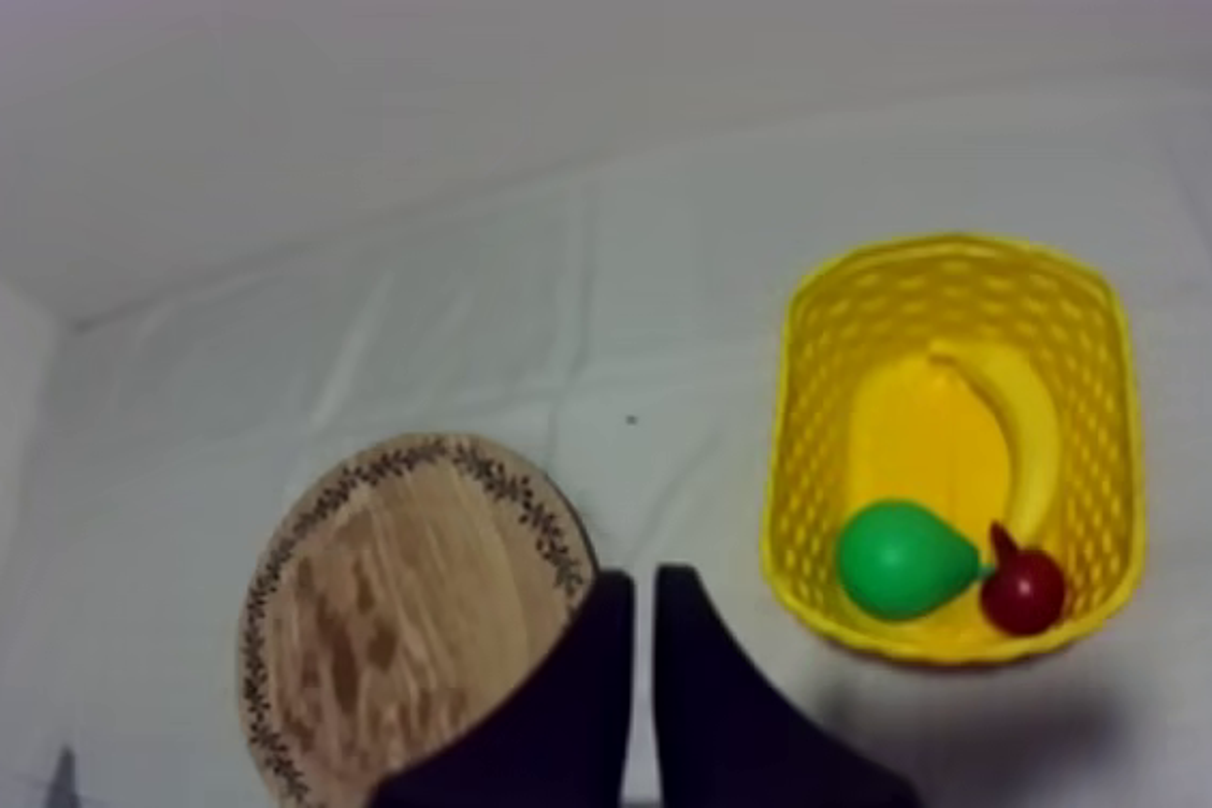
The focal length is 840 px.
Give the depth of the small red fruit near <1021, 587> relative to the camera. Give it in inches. 15.3 in
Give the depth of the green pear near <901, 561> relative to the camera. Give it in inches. 15.7 in
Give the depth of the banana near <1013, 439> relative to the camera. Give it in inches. 17.6 in
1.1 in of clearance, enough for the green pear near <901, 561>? no
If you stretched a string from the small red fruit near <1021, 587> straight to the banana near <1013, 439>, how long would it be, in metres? 0.095 m
